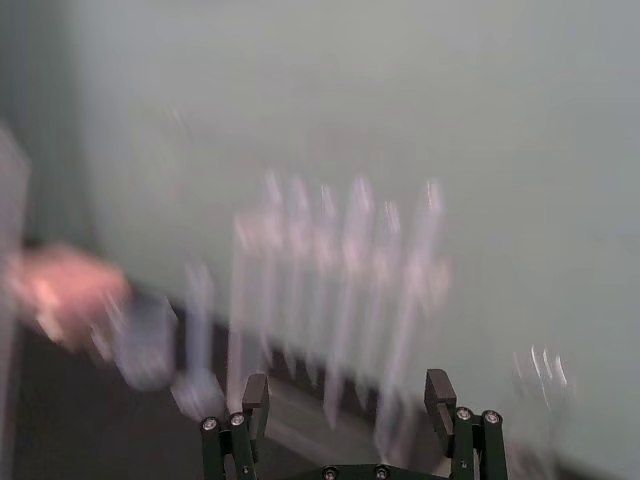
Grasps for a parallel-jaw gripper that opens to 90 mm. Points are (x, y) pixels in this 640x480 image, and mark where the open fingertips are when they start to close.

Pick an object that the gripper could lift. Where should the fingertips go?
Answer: [[165, 320], [229, 300]]

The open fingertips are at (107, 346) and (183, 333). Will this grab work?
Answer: Yes

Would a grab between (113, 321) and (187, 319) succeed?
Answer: No

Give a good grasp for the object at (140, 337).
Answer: [[105, 348], [186, 335]]

